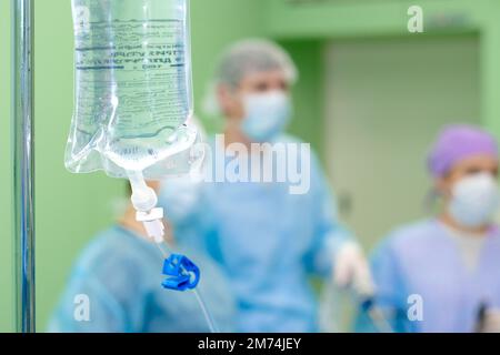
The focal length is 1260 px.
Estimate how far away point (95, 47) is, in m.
1.90
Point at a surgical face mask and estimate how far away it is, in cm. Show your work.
Location: (266, 115)
Edges: (248, 137), (285, 93)
Apparent size = sqrt((285 - 248)^2 + (137 - 93)^2) = 57 px
Real size ≈ 13.9 cm
Distance = focal length * real size / apparent size = 1260 * 13.9 / 57 = 307.3 cm
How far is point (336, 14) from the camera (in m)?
4.42
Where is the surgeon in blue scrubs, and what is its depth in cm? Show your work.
Location: (265, 210)
Edges: (233, 46), (291, 330)
Apparent size = sqrt((291 - 233)^2 + (330 - 46)^2) = 290 px
Real size ≈ 75.4 cm
Distance = focal length * real size / apparent size = 1260 * 75.4 / 290 = 327.6 cm
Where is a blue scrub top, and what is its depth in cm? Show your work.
Location: (269, 245)
Edges: (222, 156), (307, 330)
Apparent size = sqrt((307 - 222)^2 + (330 - 156)^2) = 194 px
Real size ≈ 50.2 cm
Distance = focal length * real size / apparent size = 1260 * 50.2 / 194 = 326.0 cm
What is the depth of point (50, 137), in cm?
205.6
